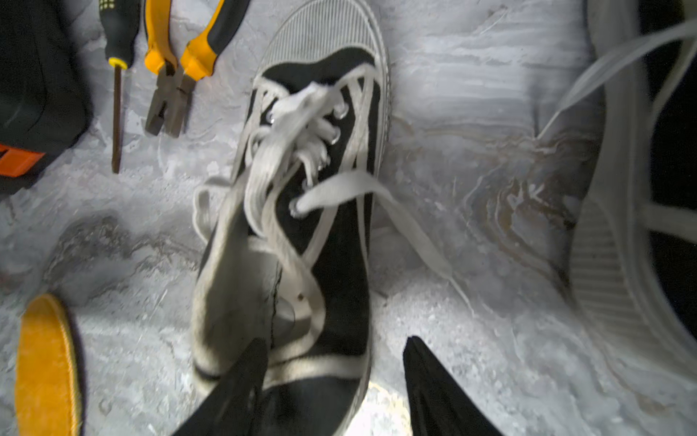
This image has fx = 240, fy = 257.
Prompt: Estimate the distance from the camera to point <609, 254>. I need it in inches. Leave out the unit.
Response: 4.2

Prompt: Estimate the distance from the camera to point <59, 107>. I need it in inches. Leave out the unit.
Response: 8.7

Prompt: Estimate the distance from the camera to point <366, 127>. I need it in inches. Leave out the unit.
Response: 5.7

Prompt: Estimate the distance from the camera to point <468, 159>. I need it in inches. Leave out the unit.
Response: 6.1

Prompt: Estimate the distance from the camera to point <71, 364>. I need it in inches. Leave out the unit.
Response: 8.4

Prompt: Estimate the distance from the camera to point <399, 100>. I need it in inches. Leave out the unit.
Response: 6.7

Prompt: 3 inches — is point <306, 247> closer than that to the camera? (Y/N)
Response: N

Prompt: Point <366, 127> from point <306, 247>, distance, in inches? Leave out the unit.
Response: 3.0

